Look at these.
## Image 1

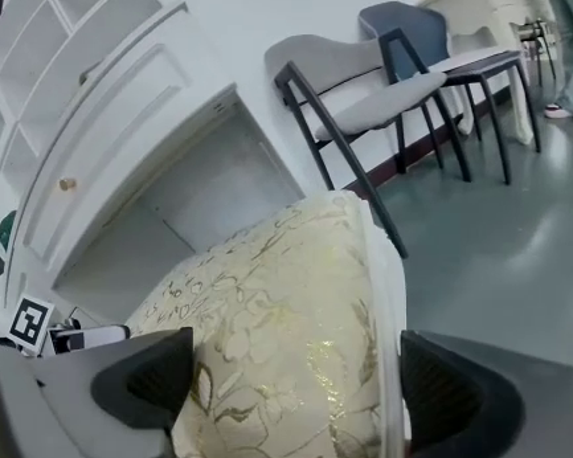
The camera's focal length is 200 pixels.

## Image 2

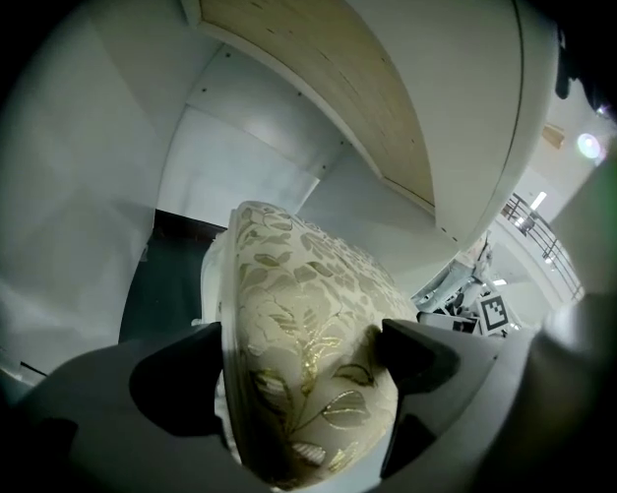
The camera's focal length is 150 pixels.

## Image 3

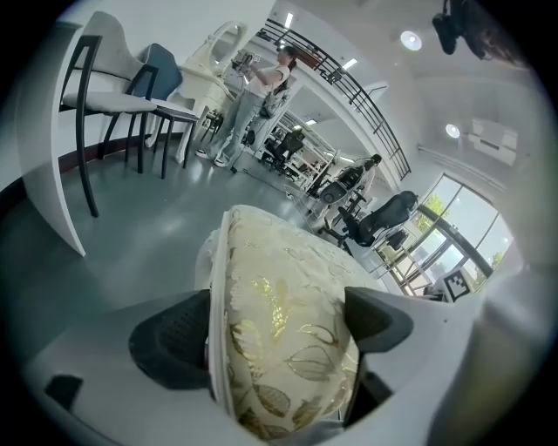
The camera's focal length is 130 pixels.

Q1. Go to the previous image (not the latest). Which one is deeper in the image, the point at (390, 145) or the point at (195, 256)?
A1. The point at (195, 256)

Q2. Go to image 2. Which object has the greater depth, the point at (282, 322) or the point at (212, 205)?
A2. The point at (212, 205)

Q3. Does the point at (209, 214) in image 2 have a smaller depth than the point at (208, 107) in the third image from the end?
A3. No

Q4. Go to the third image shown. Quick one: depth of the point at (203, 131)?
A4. 71 inches

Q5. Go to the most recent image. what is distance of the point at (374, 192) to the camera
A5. 199 inches

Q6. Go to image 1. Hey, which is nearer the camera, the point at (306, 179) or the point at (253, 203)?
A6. The point at (306, 179)

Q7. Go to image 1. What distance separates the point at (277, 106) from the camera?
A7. 31 inches

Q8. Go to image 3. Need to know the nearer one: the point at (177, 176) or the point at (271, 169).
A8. The point at (177, 176)

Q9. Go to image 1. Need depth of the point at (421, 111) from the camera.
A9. 34 inches

